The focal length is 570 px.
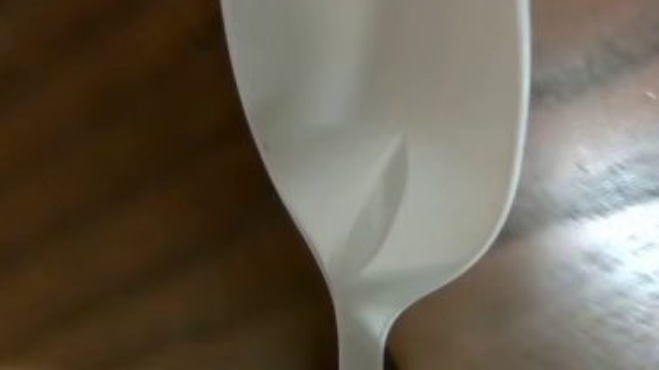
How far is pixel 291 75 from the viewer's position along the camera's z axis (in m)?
0.07

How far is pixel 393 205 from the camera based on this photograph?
0.250ft

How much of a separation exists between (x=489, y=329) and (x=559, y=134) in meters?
0.03

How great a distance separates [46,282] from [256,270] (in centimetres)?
3.2

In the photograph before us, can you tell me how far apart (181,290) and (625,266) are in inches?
2.59

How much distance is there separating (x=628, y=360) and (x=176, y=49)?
0.08 metres

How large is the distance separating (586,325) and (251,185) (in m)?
0.06

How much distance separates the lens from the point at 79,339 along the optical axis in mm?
90

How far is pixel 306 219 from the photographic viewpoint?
0.257 feet

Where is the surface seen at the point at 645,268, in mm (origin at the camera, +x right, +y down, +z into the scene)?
(46, 12, 80)

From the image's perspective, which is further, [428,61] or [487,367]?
[487,367]

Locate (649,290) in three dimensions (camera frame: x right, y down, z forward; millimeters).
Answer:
(48, 16, 82)

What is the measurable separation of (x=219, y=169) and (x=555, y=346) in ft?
0.19

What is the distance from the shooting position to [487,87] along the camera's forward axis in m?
0.07

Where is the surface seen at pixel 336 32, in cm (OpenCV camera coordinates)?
(0.1, -1.8, 6.9)

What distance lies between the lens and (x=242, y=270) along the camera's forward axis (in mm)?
83

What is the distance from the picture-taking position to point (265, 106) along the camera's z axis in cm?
7.3

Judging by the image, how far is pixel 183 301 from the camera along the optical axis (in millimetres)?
86

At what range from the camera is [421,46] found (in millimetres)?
68
